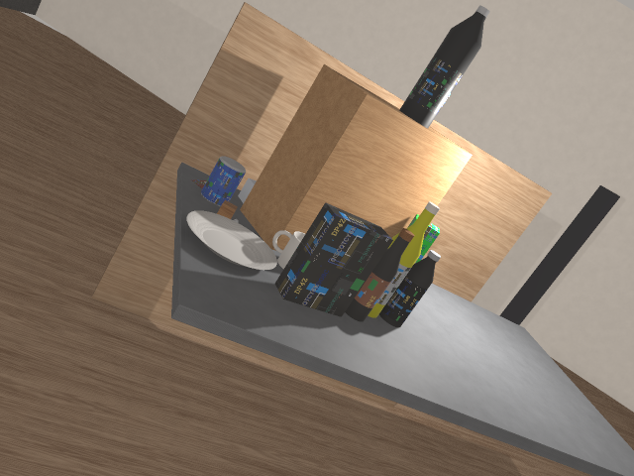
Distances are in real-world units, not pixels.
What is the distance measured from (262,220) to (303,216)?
0.386ft

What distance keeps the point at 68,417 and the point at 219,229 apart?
0.724 m

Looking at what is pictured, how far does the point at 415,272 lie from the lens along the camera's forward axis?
1.408 m

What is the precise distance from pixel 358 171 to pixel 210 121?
71.6 cm

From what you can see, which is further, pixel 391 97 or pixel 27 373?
pixel 391 97

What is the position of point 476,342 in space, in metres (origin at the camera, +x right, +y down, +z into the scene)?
(0.457, 0.298, 1.695)

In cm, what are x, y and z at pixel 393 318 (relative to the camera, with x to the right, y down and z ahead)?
(18.6, 19.5, 143.6)

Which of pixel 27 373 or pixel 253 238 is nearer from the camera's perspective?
pixel 253 238

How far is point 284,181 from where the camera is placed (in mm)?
1456

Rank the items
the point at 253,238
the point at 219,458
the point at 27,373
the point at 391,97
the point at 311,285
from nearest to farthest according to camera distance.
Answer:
the point at 311,285, the point at 253,238, the point at 27,373, the point at 219,458, the point at 391,97

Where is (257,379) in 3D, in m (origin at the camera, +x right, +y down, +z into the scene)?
(-0.228, 0.538, 2.269)

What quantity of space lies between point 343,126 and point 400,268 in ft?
1.145

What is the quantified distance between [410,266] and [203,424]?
92.7cm

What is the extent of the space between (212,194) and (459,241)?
119.8 centimetres

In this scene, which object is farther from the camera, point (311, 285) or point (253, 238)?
point (253, 238)

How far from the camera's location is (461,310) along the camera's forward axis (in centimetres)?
189.1

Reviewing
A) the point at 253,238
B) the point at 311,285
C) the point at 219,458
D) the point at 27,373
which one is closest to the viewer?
the point at 311,285

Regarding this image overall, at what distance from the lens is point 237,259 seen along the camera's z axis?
1268mm

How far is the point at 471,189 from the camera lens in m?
2.254

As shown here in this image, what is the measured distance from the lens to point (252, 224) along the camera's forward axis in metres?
1.514

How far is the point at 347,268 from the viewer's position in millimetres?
1249

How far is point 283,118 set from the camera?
1996 mm

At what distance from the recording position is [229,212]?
4.697 feet
